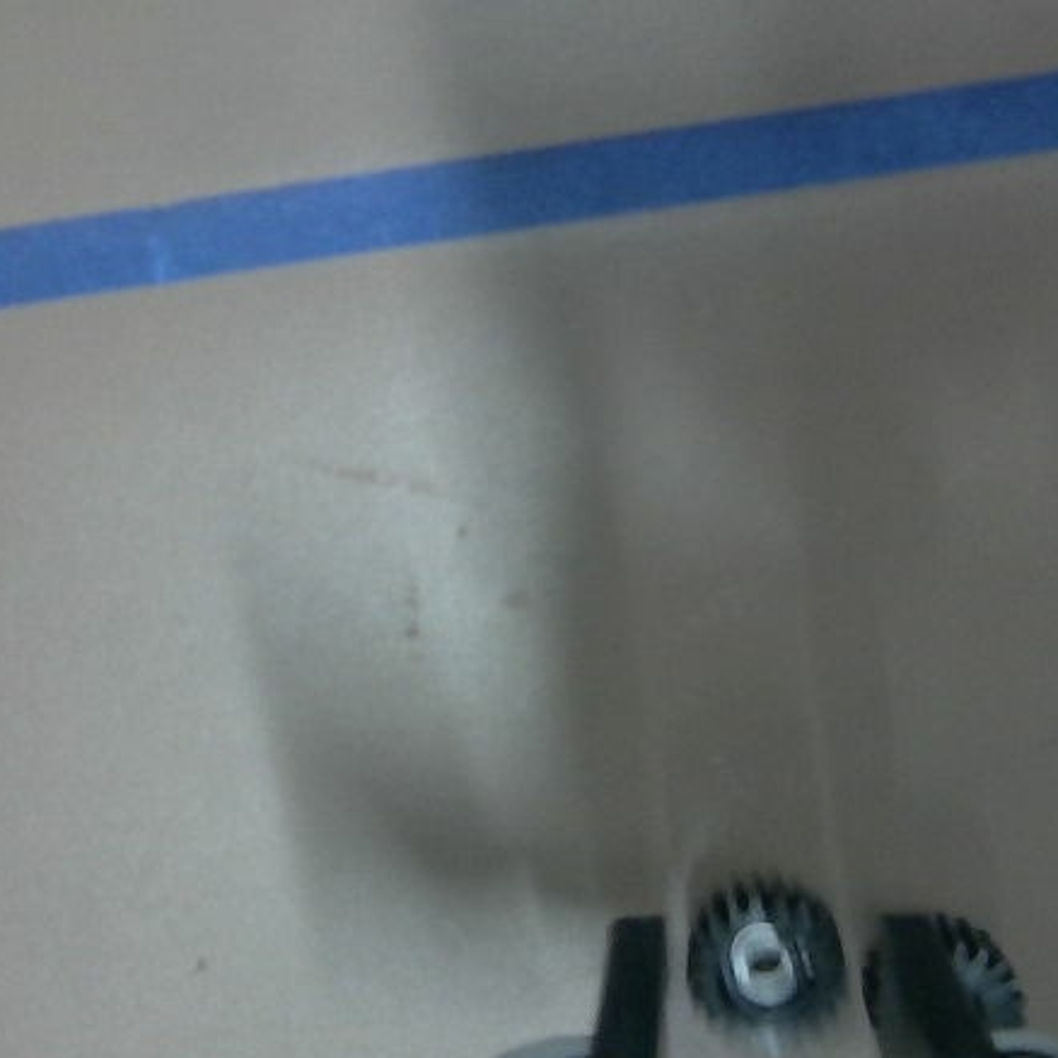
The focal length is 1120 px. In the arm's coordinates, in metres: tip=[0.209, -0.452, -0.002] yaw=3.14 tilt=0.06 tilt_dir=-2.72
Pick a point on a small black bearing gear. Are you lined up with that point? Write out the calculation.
Small black bearing gear: at (764, 952)
Going straight down, the gripper lands at: (773, 979)
Gap right in the image ≈ -0.001 m
Gap up in the image ≈ 0.003 m
Image right, in the arm's axes = (cos(yaw), sin(yaw)) = (cos(3.14), sin(3.14)) = (-1.000, 0.002)
Image up, in the arm's axes = (-sin(yaw), cos(yaw)) = (-0.002, -1.000)
Move = gap right × image right + gap up × image up = -0.001 × (-1.000, 0.002) + 0.003 × (-0.002, -1.000) = (0.001, -0.003) m
New position = tip + move = (0.209, -0.452) + (0.001, -0.003) = (0.210, -0.455) m
Distance to move = √(0.001² + (-0.003)²) = 0.003 m
Lined up (within 0.02 m)? 0.003 < 0.02, so yes
